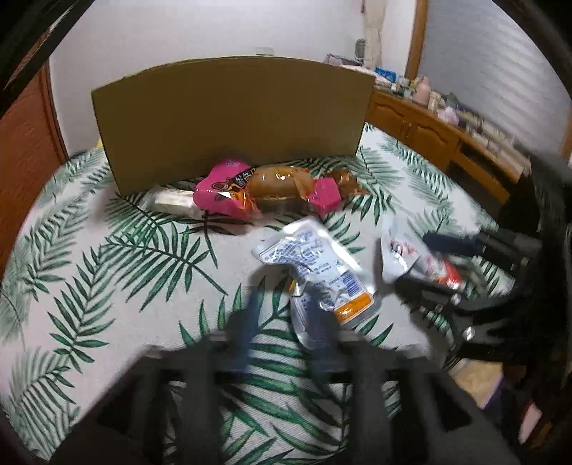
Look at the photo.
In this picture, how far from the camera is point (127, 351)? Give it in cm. 9.4 centimetres
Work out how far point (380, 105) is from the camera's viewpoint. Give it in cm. 130.1 centimetres
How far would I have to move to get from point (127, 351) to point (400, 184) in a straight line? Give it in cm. 32.3 centimetres
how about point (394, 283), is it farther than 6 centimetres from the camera Yes
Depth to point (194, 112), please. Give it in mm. 161 millimetres
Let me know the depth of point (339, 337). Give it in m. 0.081 metres
